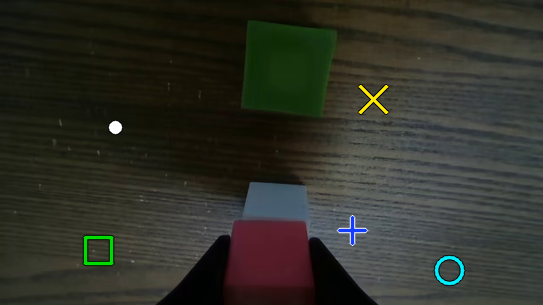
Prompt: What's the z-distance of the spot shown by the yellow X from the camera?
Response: ~4 in.

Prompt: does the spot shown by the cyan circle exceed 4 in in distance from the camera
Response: Yep.

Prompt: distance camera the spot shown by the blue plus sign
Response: ~5 in.

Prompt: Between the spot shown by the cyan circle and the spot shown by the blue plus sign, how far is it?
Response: ~2 in.

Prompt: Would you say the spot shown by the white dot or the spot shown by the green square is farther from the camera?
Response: The spot shown by the green square.

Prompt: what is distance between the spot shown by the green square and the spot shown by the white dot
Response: ~3 in.

